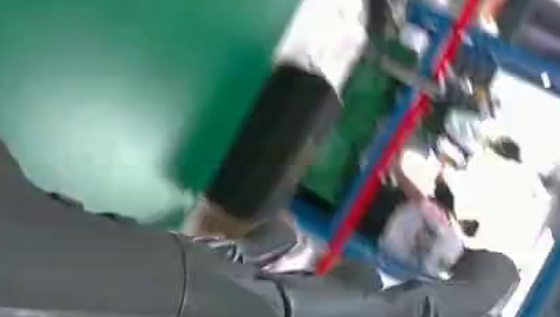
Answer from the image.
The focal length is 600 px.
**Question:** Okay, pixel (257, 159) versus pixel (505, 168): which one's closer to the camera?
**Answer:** pixel (257, 159)

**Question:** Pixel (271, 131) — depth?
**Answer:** 0.89 metres

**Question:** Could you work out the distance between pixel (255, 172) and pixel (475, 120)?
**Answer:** 3.28 metres

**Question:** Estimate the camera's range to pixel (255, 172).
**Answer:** 0.89 metres

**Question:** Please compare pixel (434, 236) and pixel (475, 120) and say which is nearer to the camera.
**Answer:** pixel (434, 236)

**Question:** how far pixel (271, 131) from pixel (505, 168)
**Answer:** 3.53 metres

